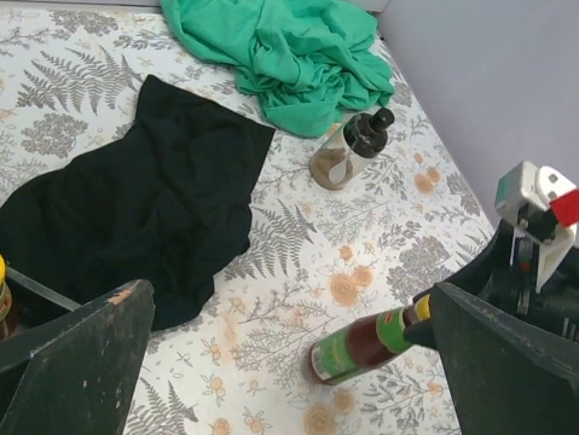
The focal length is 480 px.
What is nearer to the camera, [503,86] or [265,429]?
[265,429]

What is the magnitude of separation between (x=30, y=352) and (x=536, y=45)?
34.58 inches

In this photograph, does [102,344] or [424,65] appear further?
[424,65]

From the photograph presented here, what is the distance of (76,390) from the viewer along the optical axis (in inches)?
3.91

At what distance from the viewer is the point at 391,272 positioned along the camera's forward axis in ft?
2.207

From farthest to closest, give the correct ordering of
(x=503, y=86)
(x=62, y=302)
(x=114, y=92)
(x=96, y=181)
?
(x=503, y=86), (x=114, y=92), (x=96, y=181), (x=62, y=302)

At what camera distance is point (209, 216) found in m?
0.490

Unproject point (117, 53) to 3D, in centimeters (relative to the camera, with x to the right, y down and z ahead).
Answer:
(-22.3, -21.2, 62.3)

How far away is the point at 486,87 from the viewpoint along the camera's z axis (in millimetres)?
850

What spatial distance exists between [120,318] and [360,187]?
622mm

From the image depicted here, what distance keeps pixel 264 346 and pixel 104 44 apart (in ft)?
1.424

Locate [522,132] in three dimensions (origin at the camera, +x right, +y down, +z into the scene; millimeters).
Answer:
(403, -147, 815)

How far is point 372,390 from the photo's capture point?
0.570 meters

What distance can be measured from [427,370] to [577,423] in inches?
23.47

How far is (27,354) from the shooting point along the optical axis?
0.281ft

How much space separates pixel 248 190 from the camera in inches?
22.08

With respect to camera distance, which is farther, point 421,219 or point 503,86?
point 503,86

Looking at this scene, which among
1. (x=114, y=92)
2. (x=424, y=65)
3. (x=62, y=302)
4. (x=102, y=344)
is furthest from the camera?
(x=424, y=65)

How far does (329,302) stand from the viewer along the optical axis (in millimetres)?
599

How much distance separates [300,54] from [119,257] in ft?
1.407

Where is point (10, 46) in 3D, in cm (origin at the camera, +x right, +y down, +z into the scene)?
(-32.4, -19.8, 55.5)

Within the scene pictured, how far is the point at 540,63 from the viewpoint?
0.773 metres

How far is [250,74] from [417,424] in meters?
0.519
